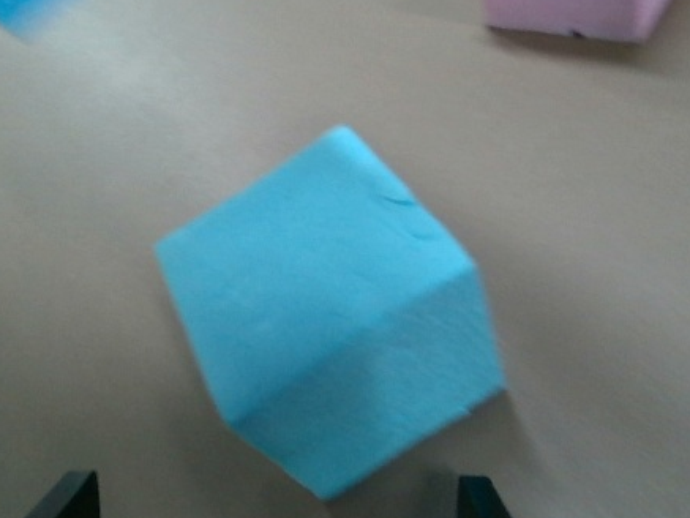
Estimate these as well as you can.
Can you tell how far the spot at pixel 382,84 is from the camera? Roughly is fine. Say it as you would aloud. Ten inches.
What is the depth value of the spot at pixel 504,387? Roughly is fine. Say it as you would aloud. Seven inches.
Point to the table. 116,375
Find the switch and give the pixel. Can't see any switch.
